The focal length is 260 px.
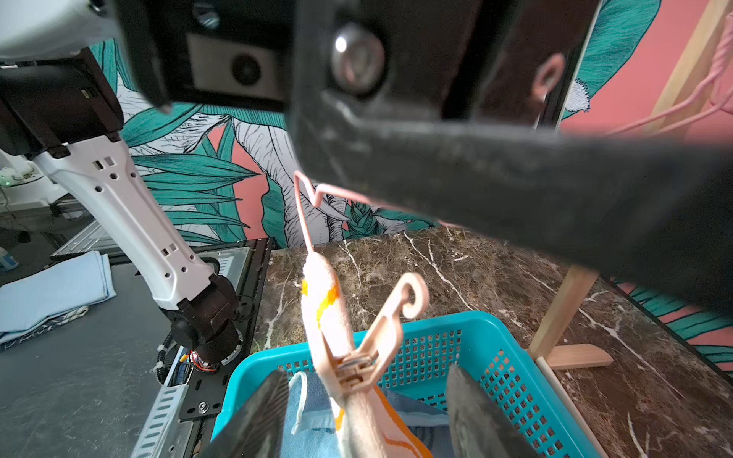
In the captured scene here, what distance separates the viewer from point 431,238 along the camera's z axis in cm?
66.5

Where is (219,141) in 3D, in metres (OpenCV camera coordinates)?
(-0.311, -0.190, 0.555)

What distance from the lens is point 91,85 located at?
25.8 centimetres

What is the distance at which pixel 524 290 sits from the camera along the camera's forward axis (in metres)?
0.52

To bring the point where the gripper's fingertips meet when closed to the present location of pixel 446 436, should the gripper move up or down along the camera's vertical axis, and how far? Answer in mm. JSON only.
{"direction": "down", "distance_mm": 187}

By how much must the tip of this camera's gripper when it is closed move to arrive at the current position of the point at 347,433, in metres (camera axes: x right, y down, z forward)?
(-0.007, 0.024, 0.009)

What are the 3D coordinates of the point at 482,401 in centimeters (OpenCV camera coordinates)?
(3.5, 4.5, 7.4)

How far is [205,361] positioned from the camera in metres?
0.41

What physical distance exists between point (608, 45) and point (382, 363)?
2.387 ft

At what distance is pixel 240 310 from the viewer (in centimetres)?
49.9

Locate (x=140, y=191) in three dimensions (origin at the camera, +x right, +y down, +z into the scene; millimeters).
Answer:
(-259, -48, 297)

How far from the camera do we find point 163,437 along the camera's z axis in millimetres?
350

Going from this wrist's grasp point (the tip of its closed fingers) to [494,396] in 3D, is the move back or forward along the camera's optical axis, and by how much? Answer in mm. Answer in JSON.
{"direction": "forward", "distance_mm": 240}

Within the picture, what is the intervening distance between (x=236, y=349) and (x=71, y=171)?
303mm

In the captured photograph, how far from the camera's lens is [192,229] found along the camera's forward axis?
65.9cm

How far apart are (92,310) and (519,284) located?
34.78 inches

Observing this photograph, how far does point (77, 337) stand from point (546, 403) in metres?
0.76

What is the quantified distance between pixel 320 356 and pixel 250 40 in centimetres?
11.7

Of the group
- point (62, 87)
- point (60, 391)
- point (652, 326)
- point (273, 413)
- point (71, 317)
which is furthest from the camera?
point (71, 317)

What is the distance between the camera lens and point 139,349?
1.489ft

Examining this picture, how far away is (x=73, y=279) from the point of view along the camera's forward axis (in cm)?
57.4

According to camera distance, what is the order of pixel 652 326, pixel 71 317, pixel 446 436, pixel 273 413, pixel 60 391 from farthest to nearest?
pixel 71 317 → pixel 652 326 → pixel 60 391 → pixel 446 436 → pixel 273 413

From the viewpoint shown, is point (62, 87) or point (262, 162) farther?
point (262, 162)

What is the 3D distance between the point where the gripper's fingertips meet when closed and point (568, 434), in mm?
277

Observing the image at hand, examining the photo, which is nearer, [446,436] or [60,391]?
[446,436]

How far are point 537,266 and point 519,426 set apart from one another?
36.4cm

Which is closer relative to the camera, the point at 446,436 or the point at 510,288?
the point at 446,436
